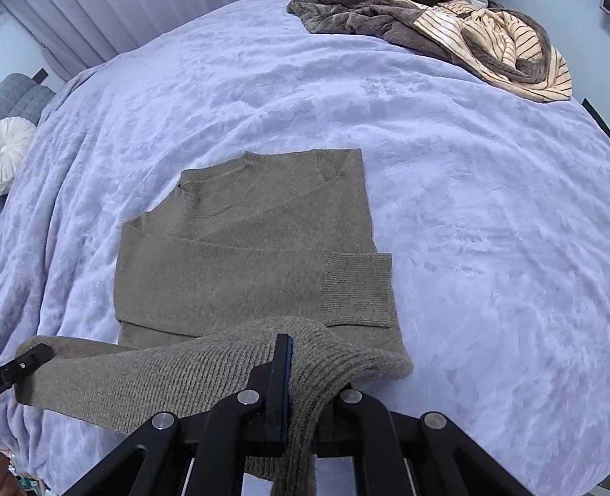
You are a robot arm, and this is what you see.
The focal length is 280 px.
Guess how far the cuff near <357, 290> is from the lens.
29.7 centimeters
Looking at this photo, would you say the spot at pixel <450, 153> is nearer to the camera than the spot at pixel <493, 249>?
no
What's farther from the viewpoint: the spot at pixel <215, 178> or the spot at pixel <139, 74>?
the spot at pixel <139, 74>
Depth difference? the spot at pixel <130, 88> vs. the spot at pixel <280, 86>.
20.3 centimeters
